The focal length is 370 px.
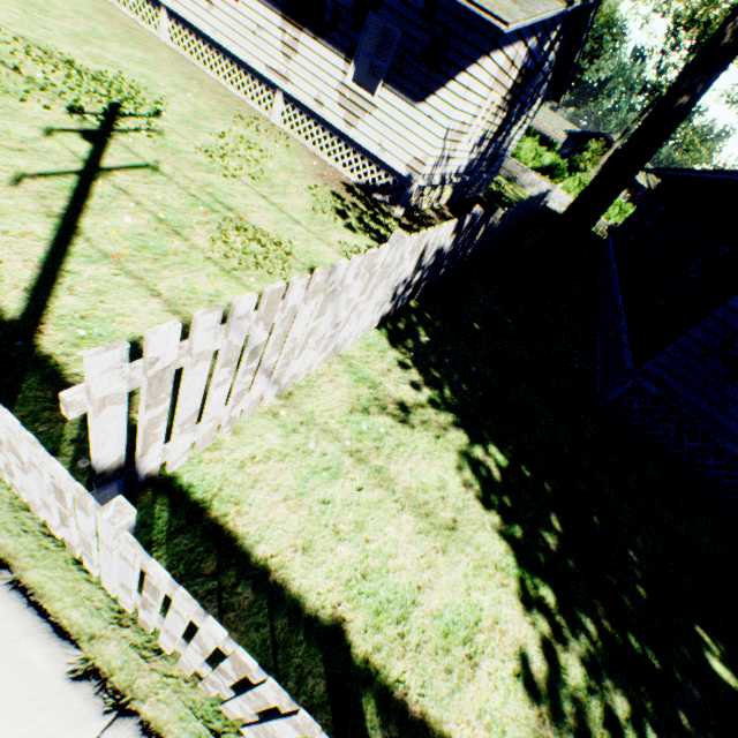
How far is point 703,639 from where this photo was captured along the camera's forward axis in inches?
192

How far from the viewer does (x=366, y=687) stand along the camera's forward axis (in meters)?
2.92

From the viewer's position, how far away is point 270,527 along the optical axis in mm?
3414

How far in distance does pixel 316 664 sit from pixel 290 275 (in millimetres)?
5320

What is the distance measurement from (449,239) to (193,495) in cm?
543

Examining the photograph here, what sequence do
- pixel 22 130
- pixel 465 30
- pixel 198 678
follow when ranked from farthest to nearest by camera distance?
pixel 465 30 → pixel 22 130 → pixel 198 678

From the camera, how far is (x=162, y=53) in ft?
37.6

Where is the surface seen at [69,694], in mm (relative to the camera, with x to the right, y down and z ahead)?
(-1771, 1928, 2184)

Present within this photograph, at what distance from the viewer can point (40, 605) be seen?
2.37 m

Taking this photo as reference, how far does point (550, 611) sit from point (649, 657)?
4.61ft

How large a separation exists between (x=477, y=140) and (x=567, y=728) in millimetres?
13963

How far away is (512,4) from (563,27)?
19.1 feet

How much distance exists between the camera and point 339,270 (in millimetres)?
3309

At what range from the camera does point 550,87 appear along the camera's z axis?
49.8 ft

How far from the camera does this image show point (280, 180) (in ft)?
29.2

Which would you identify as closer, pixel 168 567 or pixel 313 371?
pixel 168 567

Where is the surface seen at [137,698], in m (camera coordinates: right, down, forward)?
(-1.43, 2.04, 2.29)

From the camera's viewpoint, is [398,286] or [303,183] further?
[303,183]

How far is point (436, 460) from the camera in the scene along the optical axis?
16.1 feet

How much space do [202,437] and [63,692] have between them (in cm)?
174

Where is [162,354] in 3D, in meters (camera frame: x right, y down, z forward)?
(-1.14, -0.08, 2.04)

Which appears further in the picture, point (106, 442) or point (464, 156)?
point (464, 156)

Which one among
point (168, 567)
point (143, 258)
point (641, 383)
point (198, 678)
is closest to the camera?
point (198, 678)
